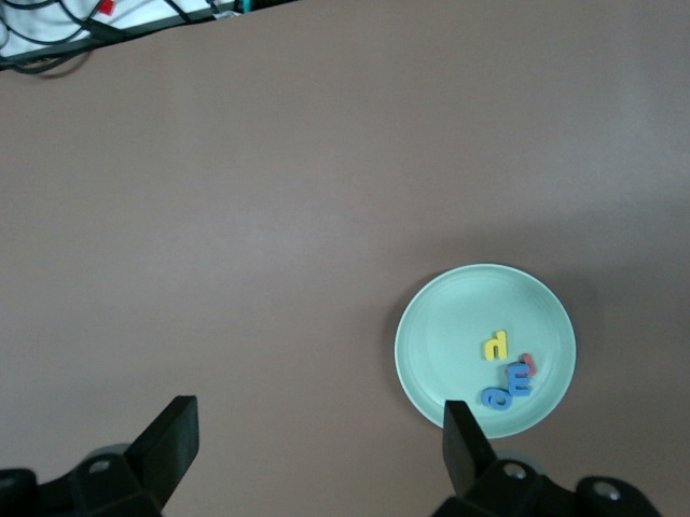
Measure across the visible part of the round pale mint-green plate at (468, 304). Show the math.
Actual size ≈ 19.7 cm
Opposite edges: (398, 328), (574, 370)
Size in the image = sqrt((574 - 398)^2 + (370 - 328)^2) = 181 px
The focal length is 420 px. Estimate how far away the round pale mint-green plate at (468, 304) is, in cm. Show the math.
Distance from the camera = focal length * actual size / size in the image = 420 * 19.7 / 181 = 45.7 cm
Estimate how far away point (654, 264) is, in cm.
47.0
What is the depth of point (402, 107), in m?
0.482
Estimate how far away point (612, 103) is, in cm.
46.4
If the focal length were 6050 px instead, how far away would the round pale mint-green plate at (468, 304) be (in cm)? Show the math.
Distance from the camera = focal length * actual size / size in the image = 6050 * 19.7 / 181 = 658.5 cm
